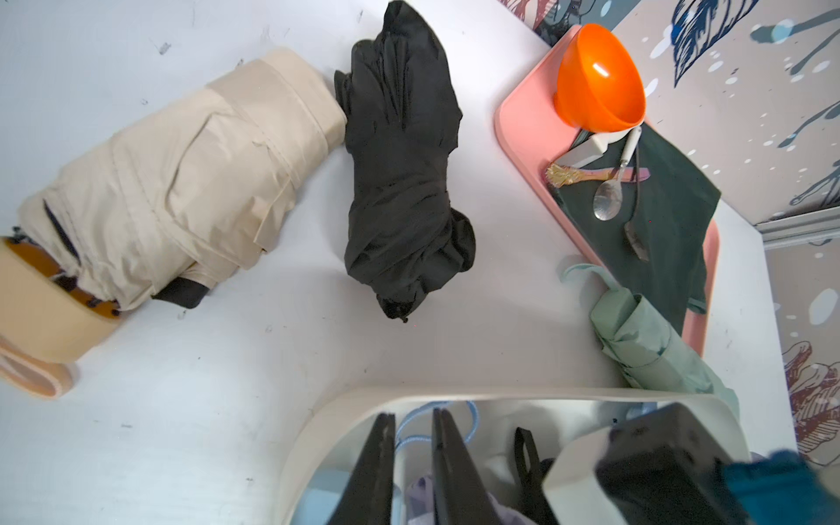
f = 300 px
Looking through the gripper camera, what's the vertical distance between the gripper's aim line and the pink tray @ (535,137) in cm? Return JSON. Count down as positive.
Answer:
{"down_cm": -5.1}
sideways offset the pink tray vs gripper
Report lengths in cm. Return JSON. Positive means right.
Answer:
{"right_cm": 13.3}
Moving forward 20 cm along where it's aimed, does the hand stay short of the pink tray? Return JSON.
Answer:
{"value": true}
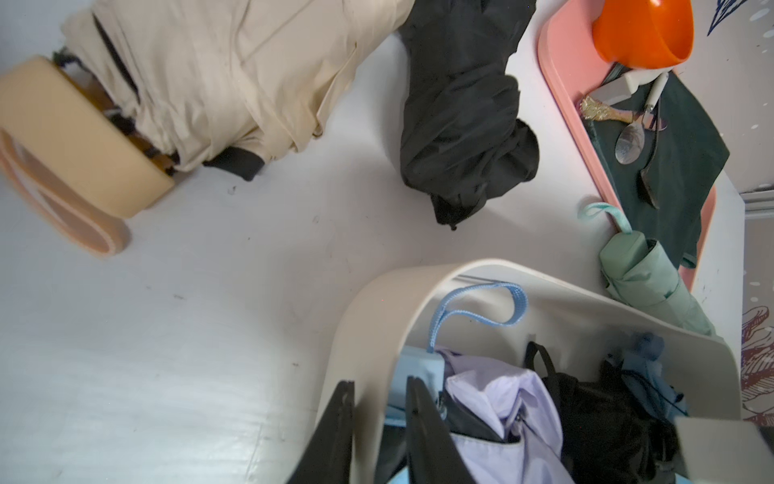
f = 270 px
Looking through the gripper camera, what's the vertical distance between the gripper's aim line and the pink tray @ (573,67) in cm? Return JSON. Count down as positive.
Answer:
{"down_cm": -10.7}
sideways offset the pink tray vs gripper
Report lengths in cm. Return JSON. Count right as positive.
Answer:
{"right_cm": 20.1}
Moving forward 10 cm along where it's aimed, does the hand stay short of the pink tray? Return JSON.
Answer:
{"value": true}
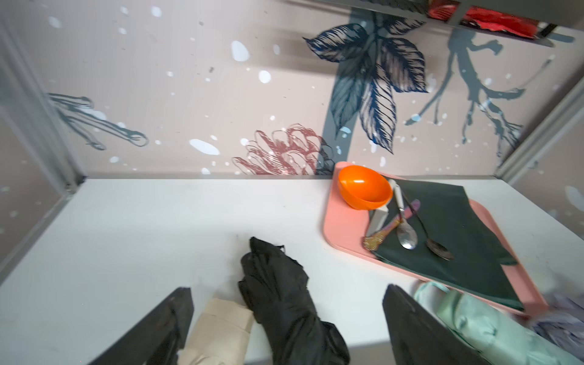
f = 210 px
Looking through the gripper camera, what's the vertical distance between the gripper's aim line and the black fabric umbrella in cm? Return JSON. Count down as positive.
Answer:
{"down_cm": 15.0}
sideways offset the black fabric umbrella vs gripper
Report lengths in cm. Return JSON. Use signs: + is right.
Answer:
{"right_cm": 1.9}
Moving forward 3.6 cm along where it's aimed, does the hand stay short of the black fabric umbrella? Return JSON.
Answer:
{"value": true}
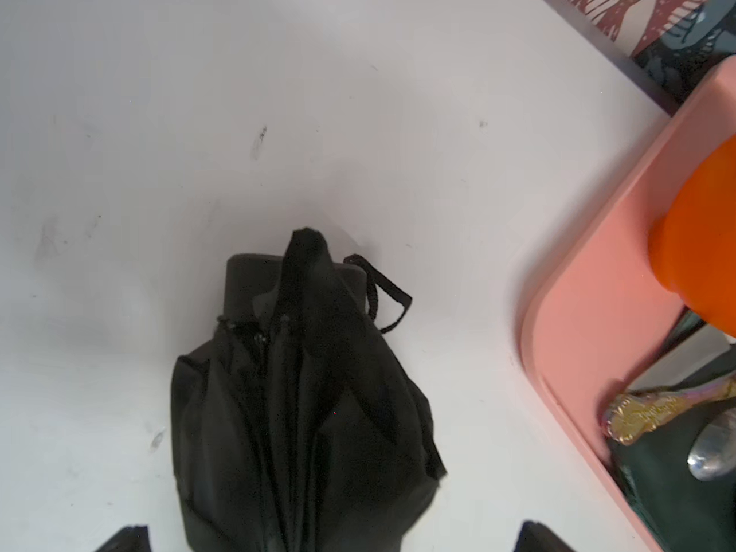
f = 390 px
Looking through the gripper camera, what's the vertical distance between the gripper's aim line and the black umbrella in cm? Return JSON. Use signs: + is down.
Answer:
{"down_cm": -0.9}
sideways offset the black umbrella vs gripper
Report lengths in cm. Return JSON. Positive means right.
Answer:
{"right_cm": -0.7}
